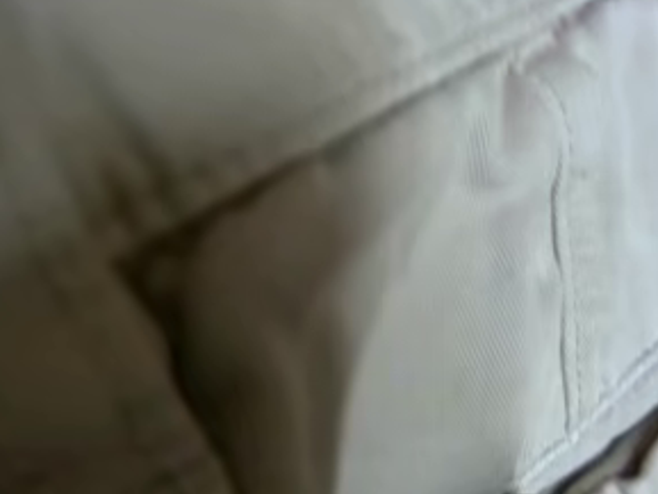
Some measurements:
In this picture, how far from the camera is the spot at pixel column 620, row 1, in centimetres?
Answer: Roughly 12.7 centimetres from the viewpoint.
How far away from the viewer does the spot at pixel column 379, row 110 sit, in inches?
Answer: Its depth is about 3.9 inches.
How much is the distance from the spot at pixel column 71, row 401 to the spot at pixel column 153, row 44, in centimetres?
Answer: The distance is about 4.1 centimetres.
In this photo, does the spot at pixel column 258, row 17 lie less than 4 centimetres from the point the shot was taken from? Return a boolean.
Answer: False
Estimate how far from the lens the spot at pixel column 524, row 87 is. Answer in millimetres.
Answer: Roughly 112 millimetres.
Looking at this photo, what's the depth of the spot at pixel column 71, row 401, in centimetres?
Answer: It's 7.7 centimetres away.
